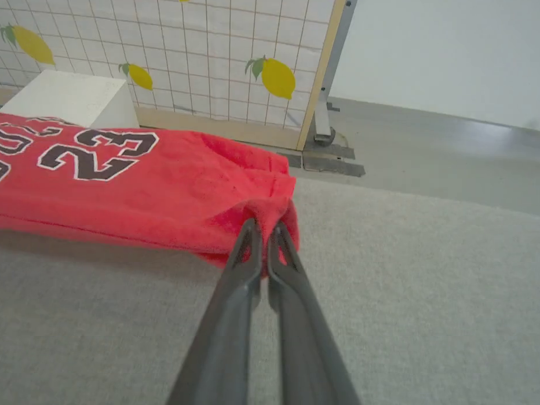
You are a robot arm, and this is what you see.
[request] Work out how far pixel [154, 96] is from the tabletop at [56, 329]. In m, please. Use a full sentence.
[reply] The actual distance between pixel [154, 96] and the tabletop at [56, 329] is close to 0.695 m.
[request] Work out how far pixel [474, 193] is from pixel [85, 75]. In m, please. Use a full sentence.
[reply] The actual distance between pixel [474, 193] and pixel [85, 75] is close to 1.087 m.
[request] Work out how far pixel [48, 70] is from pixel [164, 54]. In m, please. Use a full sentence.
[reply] The actual distance between pixel [48, 70] and pixel [164, 54] is close to 0.328 m.
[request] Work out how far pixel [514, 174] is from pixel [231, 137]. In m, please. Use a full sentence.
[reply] The actual distance between pixel [514, 174] and pixel [231, 137] is close to 0.860 m.
